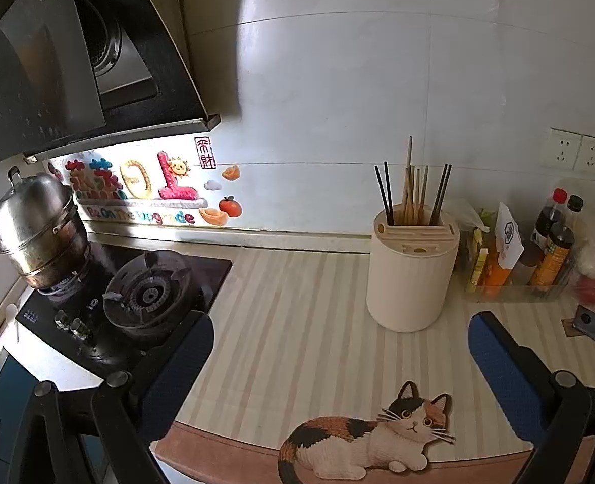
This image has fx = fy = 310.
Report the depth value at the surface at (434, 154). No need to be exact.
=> 53 centimeters
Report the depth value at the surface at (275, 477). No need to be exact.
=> 36 centimeters
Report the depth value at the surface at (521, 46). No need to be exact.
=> 35 centimeters
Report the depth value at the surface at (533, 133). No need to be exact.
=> 45 centimeters
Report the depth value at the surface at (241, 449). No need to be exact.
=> 39 centimeters
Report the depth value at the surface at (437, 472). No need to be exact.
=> 33 centimeters
